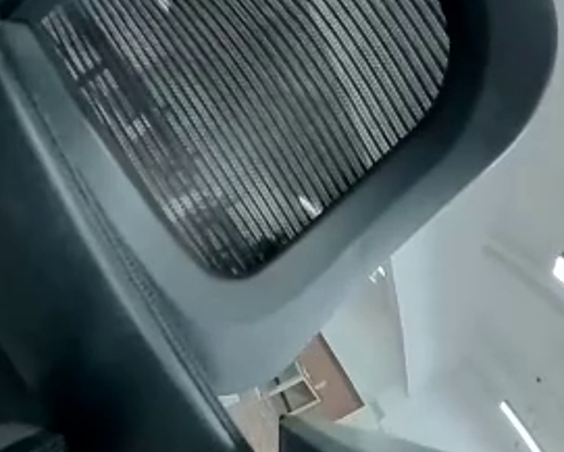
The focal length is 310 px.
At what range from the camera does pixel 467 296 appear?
390.7cm

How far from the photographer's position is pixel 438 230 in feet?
10.434

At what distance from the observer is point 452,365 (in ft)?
15.440

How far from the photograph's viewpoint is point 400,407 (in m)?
4.604
